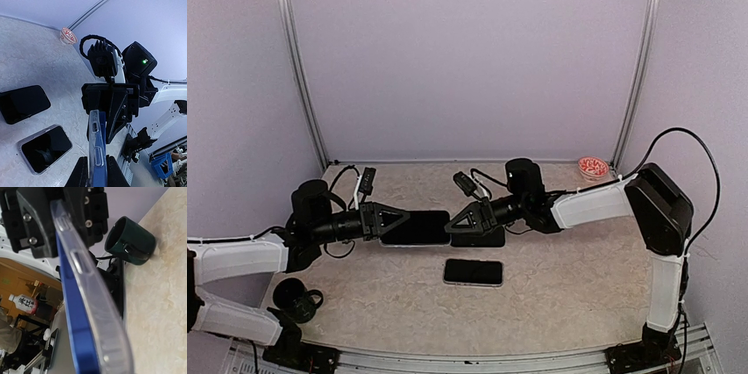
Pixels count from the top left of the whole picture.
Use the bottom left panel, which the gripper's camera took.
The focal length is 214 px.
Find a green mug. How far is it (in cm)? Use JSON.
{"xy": [130, 242], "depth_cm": 43.3}
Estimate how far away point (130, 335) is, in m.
0.401
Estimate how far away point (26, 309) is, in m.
0.951
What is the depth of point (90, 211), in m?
0.204
